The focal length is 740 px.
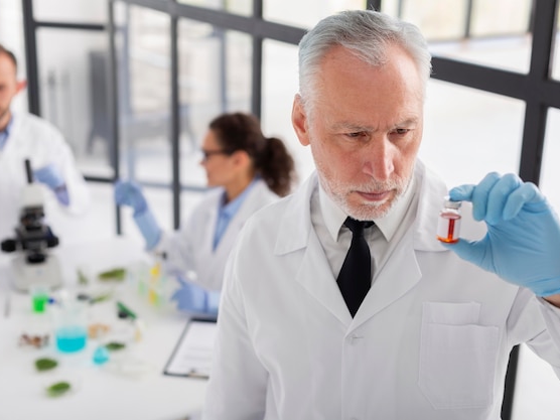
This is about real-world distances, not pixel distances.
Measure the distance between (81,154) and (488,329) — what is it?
5127 millimetres

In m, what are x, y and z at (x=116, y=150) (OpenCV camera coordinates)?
(-1.03, -0.37, 4.62)

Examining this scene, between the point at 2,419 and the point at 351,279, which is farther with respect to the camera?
the point at 2,419

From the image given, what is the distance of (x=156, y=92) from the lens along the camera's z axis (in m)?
5.73

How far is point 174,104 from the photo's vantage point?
3.93 metres

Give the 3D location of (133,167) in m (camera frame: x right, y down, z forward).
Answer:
(-1.18, -0.34, 5.92)

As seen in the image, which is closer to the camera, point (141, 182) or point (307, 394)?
point (307, 394)

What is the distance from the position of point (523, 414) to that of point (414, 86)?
135cm

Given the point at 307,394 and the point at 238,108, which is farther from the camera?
the point at 238,108

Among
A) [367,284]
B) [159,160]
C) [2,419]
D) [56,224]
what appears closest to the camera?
[367,284]

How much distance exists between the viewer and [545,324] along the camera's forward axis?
1465 millimetres

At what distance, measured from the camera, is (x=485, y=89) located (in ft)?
6.83

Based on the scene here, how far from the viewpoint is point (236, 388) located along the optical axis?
1.78 m

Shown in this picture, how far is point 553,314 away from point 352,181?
18.0 inches

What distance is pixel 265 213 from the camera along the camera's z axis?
6.02 feet

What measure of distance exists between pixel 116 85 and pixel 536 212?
369 centimetres

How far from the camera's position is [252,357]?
1.77m

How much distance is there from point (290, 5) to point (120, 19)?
2.54 metres

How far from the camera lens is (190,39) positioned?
4984 mm

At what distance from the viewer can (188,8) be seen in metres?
3.57

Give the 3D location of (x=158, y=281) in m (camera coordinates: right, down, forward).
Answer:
(-0.49, 0.29, 2.95)

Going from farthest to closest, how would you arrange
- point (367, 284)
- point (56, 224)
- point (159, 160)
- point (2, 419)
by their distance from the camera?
point (159, 160)
point (56, 224)
point (2, 419)
point (367, 284)

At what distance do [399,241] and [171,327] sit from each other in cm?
132
